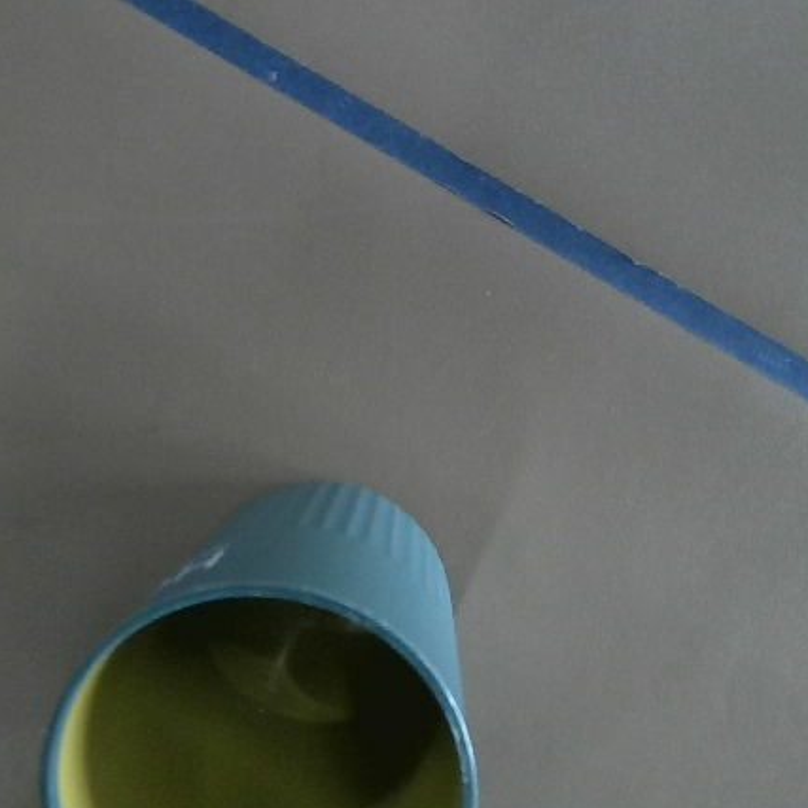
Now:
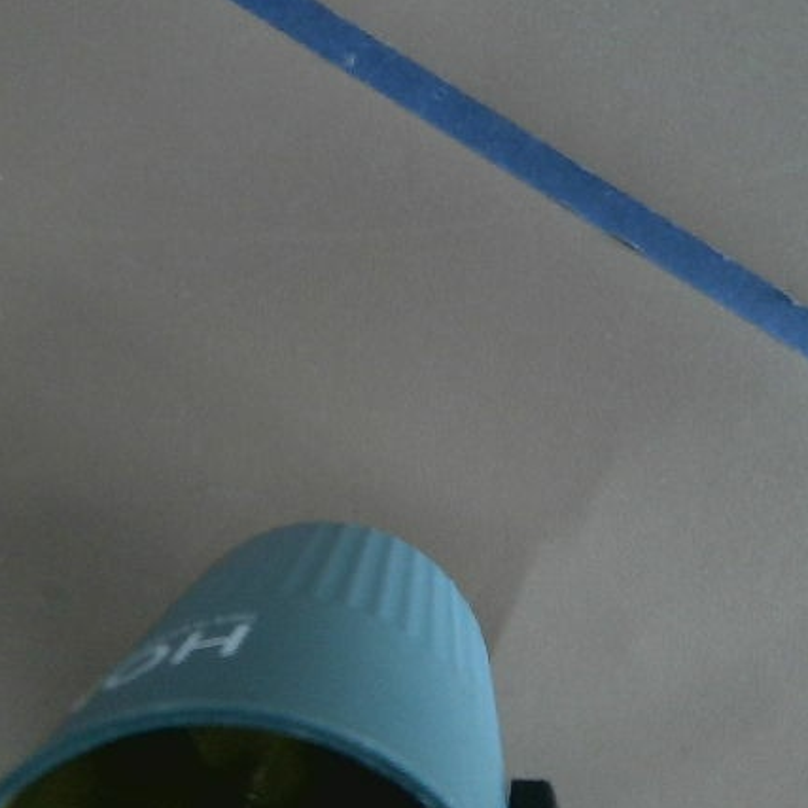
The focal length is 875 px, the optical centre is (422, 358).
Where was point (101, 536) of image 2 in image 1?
[69, 476]
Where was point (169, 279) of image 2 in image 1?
[127, 255]
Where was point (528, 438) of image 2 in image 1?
[427, 380]
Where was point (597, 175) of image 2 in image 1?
[473, 163]
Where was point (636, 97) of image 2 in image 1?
[501, 102]
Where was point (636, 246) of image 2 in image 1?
[507, 220]
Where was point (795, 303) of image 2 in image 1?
[637, 263]
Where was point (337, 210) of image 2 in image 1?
[265, 197]
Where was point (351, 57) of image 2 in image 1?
[273, 74]
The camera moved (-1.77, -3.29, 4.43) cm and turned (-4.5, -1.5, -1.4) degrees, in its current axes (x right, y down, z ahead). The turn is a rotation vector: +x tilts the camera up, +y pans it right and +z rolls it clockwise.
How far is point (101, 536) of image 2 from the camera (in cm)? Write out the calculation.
Same point in image 1: (69, 476)
Lens distortion: small
Corrected for the turn = (69, 476) rotated by (4.5, 1.5, 1.4) degrees = (96, 398)
Disparity in y = 398 − 536 = -138 px
Pixels from centre = 398 − 358 = 40 px
Depth = (focal length × move down − pixels from centre × move ahead) / disparity = (875 × (-3.29) − 40 × 4.43) / (-138) = (-2878.75 − 177.2) / (-138) = -3055.95 / (-138) = 22.1 cm
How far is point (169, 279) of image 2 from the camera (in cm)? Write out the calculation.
Same point in image 1: (127, 255)
Lens distortion: small
Corrected for the turn = (127, 255) rotated by (4.5, 1.5, 1.4) degrees = (152, 179)
Disparity in y = 179 − 279 = -100 px
Pixels from centre = 179 − 358 = -179 px
Depth = (focal length × move down − pixels from centre × move ahead) / disparity = (875 × (-3.29) − (-179) × 4.43) / (-100) = (-2878.75 − (-792.97)) / (-100) = -2085.78 / (-100) = 20.9 cm
